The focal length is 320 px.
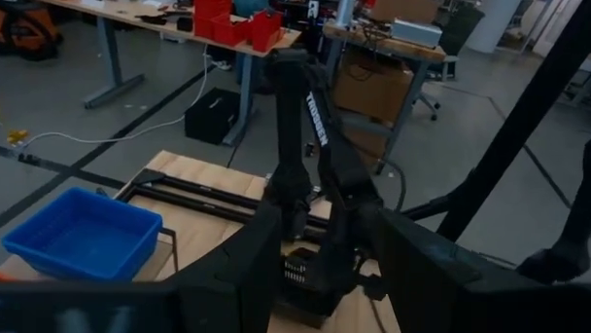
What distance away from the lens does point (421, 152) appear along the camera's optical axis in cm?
296.1

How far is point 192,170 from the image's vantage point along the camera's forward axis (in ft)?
2.938

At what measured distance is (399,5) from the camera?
2.254m

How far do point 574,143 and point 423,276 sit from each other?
16.952ft

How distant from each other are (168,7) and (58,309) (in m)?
2.911

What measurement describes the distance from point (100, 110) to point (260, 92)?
152.2cm

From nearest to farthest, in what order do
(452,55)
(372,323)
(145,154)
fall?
1. (372,323)
2. (145,154)
3. (452,55)

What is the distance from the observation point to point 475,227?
2252 millimetres

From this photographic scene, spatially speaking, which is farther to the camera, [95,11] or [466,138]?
[466,138]

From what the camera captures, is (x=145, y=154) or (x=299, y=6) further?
(x=299, y=6)

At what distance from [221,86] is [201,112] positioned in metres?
1.017

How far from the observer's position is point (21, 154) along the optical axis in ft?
6.906

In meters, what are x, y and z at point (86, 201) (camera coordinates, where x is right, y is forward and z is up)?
(-0.319, 0.485, -0.053)

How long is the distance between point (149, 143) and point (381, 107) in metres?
1.794

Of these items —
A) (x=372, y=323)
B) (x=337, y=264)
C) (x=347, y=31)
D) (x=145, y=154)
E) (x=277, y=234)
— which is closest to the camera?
(x=277, y=234)

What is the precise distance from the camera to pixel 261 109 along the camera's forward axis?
3201 mm

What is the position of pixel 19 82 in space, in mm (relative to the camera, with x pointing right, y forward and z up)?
(-2426, 2805, 741)

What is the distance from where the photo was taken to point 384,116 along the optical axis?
7.781ft

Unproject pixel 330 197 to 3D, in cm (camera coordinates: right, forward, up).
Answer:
(5.8, 50.8, -4.9)

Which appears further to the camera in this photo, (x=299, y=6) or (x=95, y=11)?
(x=299, y=6)

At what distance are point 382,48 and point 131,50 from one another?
3139mm

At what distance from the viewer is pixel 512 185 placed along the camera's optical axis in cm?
281.2

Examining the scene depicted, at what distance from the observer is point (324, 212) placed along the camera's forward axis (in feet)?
2.794
